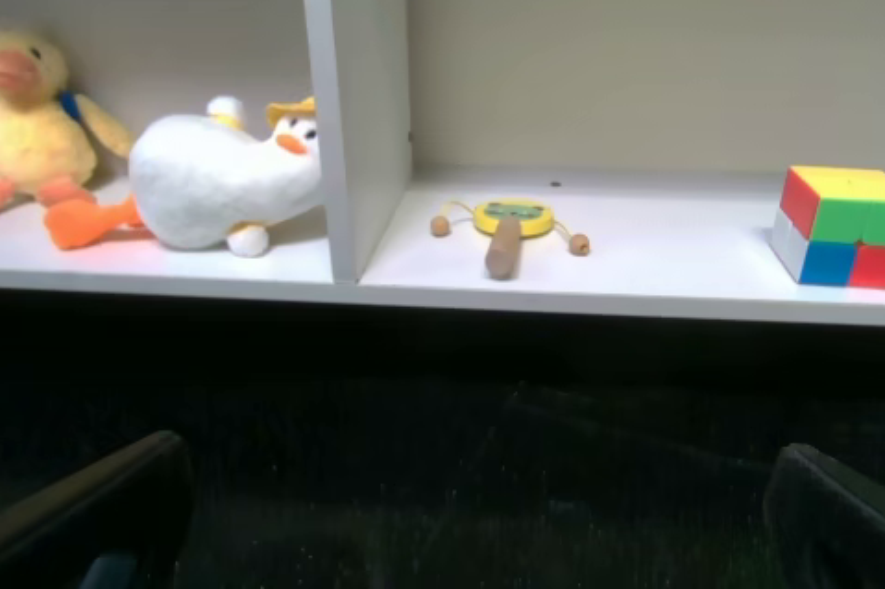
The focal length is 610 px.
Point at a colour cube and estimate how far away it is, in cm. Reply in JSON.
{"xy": [847, 218], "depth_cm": 29.7}
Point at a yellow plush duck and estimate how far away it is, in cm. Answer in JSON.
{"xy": [30, 124], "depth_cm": 39.3}
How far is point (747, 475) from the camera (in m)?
0.32
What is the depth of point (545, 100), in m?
0.47
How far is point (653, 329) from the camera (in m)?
0.44
